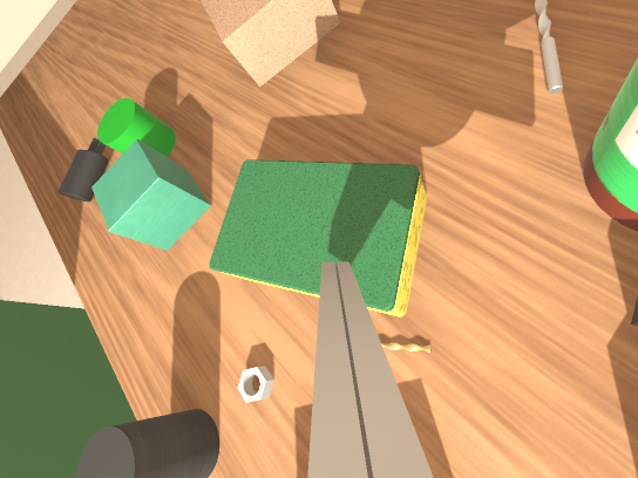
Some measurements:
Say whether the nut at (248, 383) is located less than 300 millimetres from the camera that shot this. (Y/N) Y.
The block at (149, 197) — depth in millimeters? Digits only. 210
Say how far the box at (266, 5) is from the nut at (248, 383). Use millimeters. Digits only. 236
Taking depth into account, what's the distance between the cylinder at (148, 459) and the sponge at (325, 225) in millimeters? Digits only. 129
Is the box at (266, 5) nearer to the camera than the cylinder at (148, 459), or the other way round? cylinder
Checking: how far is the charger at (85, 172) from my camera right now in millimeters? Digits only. 299
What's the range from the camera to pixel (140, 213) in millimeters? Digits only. 215
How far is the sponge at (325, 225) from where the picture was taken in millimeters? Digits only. 164
